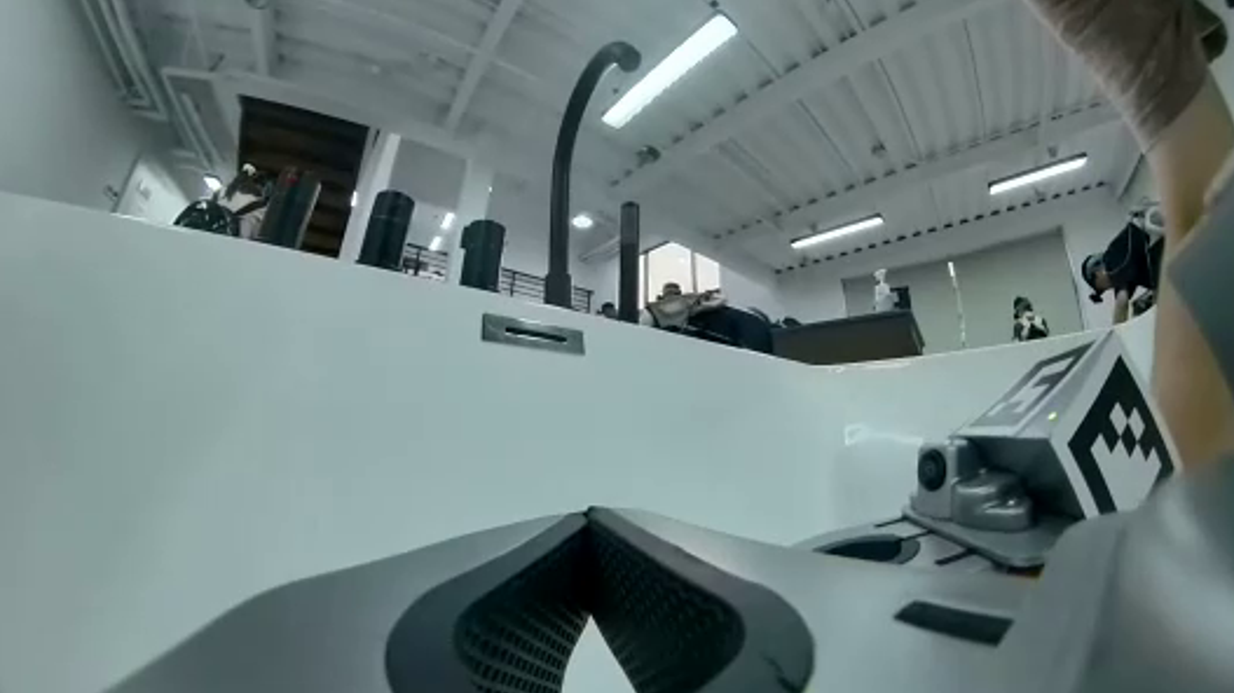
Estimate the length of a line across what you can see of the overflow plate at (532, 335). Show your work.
Actual span ≈ 11.2 cm
Edge pixels: (480, 326), (584, 343)
Apparent span = √((584 - 480)² + (343 - 326)²) = 105 px
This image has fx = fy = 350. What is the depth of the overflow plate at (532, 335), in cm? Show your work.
Depth = focal length × actual span / apparent span = 350 × 11.2 / 105 = 37.3 cm
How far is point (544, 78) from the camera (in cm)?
247.7
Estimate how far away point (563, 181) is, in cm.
44.1
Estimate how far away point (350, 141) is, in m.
2.786
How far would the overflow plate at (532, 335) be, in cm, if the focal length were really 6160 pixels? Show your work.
Depth = focal length × actual span / apparent span = 6160 × 11.2 / 105 = 657.1 cm
